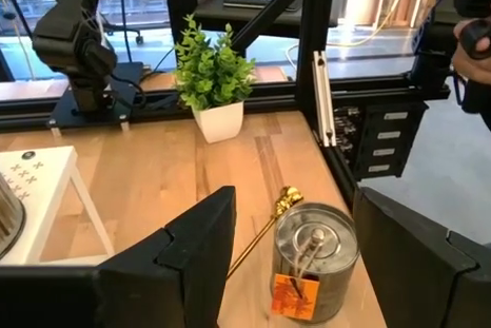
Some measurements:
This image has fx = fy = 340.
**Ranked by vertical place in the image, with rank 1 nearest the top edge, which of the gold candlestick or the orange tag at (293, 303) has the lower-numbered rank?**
The gold candlestick

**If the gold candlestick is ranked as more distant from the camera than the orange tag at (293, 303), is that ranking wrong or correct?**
Correct

